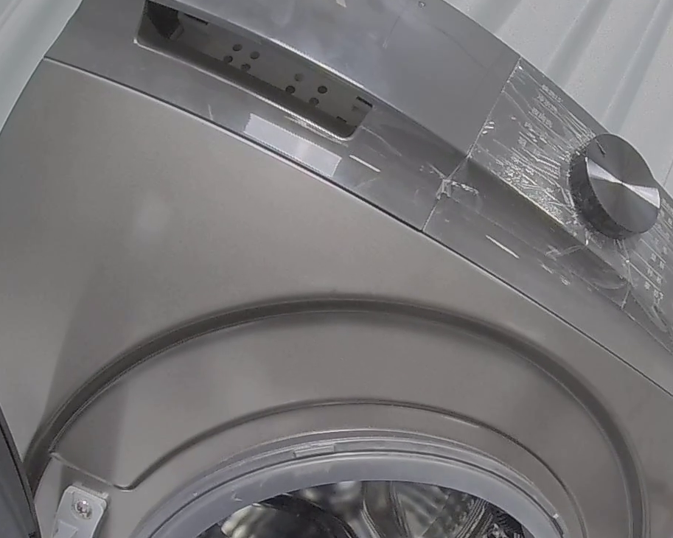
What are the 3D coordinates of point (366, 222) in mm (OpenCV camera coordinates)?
(13, -20, 174)

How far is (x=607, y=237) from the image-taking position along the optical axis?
6.77 inches

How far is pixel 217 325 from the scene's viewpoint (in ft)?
0.58

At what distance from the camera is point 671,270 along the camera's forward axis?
179 mm

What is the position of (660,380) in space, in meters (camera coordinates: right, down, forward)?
(0.202, 0.062, 0.177)

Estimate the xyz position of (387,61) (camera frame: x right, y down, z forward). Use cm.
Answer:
(1.7, -9.5, 17.3)

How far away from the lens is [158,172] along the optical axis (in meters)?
0.17

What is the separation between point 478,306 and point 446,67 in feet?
0.39

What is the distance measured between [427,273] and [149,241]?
12.3 cm

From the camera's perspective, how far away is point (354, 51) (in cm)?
17.1

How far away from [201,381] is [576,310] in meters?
0.19

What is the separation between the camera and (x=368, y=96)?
0.17m

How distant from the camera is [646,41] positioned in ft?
2.64

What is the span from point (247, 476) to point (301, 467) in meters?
0.03

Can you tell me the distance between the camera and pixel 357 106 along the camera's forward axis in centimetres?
17.2

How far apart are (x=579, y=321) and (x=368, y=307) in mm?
113

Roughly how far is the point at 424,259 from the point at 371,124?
0.213 ft

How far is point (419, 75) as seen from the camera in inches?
6.84
